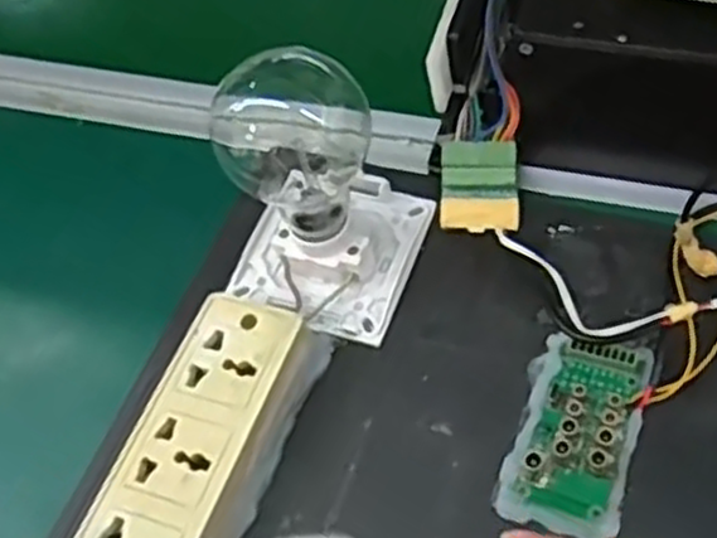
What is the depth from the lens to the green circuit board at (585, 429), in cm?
40.3
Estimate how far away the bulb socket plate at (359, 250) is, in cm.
46.8
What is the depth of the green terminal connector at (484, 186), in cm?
48.2
